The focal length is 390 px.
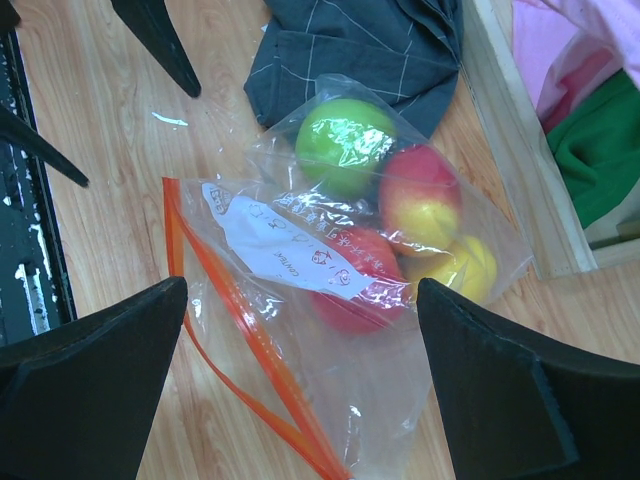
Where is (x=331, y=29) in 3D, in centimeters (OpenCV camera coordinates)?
(1.3, -18.7, 34.8)

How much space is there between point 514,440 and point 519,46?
442 mm

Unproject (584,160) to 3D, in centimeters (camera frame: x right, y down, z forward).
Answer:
(22.2, -6.4, 32.0)

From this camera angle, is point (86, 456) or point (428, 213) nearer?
point (86, 456)

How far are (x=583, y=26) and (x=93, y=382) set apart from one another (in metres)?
0.25

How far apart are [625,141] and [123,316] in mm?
337

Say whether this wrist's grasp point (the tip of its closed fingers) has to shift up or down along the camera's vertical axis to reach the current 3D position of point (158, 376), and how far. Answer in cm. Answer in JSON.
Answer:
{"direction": "down", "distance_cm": 2.5}

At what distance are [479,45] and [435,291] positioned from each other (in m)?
0.33

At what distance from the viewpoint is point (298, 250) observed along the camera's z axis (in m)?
0.25

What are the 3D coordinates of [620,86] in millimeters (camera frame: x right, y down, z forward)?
(193, -96, 245)

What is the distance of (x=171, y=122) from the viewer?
1.153 ft

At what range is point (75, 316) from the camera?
305mm

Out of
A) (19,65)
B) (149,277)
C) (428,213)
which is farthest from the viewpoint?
(19,65)

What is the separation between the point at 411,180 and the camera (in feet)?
0.83

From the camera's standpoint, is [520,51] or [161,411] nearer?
[161,411]

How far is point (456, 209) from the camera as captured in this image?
0.810 ft

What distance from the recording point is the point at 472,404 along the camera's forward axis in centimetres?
9.9

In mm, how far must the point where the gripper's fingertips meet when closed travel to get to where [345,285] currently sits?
89

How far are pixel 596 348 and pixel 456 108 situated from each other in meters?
0.26

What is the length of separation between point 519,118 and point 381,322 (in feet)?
0.75

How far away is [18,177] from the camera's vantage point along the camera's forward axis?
0.33 m

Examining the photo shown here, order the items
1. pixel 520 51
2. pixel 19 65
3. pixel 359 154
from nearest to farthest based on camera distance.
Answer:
pixel 359 154, pixel 19 65, pixel 520 51

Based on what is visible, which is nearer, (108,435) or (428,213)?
(108,435)

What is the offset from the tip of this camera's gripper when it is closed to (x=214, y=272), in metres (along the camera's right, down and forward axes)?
(-0.056, 0.002, 0.089)

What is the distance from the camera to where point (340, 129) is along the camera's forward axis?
0.929ft

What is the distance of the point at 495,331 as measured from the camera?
0.09 meters

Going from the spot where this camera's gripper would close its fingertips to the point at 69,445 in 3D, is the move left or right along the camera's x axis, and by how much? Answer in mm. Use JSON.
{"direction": "left", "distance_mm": 46}
